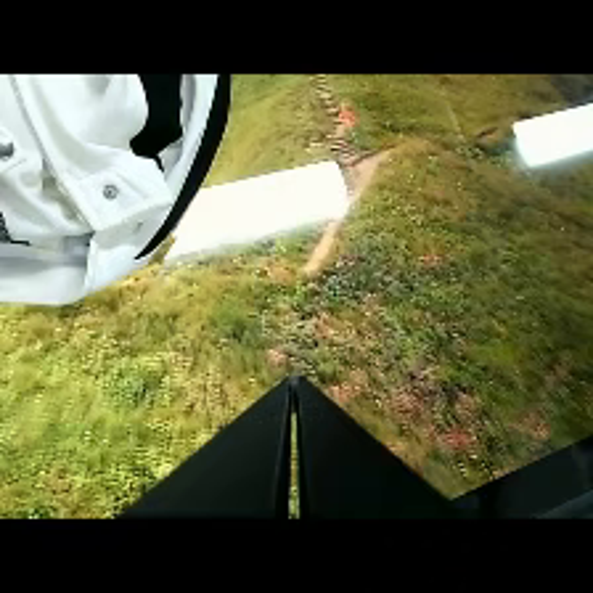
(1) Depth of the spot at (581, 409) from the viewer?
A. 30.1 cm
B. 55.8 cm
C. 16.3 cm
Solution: B
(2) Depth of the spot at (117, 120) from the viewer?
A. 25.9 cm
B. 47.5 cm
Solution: B
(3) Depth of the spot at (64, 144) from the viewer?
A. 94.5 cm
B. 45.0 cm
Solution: B
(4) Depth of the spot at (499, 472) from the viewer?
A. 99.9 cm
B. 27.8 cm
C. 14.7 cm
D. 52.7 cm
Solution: D
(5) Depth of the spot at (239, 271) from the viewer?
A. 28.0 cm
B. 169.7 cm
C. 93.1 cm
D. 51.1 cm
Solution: D
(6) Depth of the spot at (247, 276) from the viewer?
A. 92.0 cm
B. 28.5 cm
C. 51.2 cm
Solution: C
